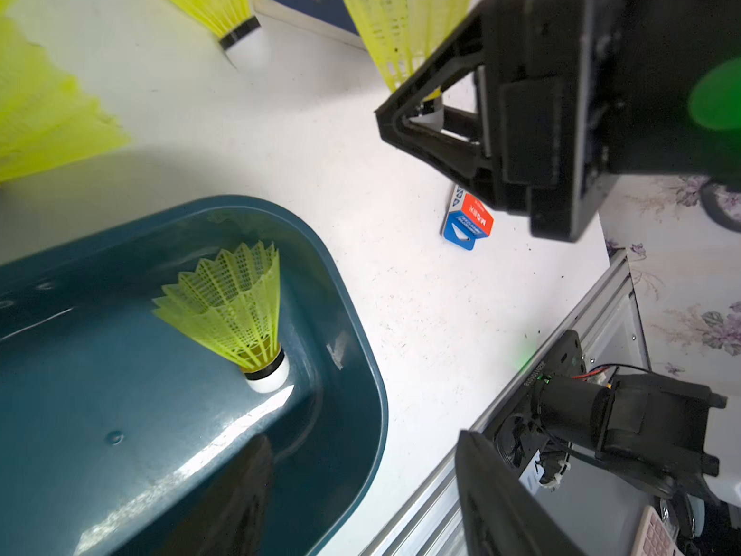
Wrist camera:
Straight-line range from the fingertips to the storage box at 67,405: 6 inches.
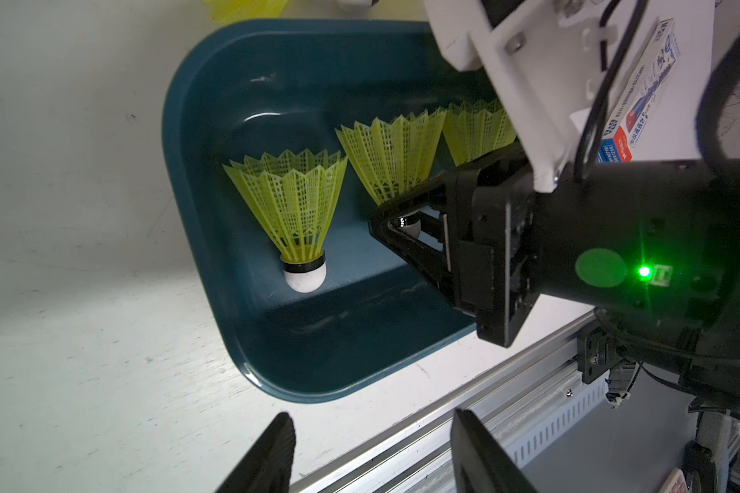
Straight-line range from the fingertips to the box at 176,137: 5 inches.
